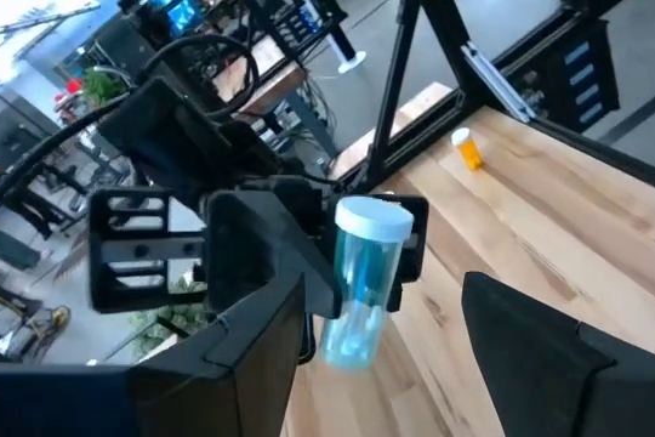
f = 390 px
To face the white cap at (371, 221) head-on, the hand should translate 0.5 cm to the left and 1.3 cm up.
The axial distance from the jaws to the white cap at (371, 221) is 2.1 cm.
